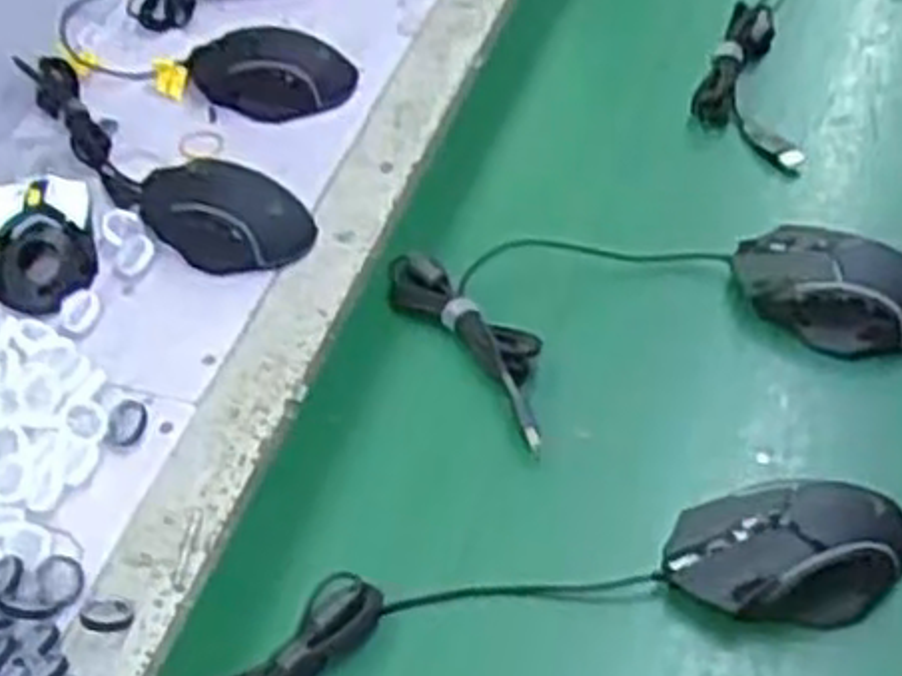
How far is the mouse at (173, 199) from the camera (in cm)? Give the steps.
Edges: (13, 61), (316, 235)
Actual span ~ 22.9 cm
Apparent span = sqrt((316 - 13)**2 + (235 - 61)**2) = 349 px
Focal length ~ 1350 px
Distance = focal length * actual span / apparent span = 1350 * 22.9 / 349 = 88.6 cm
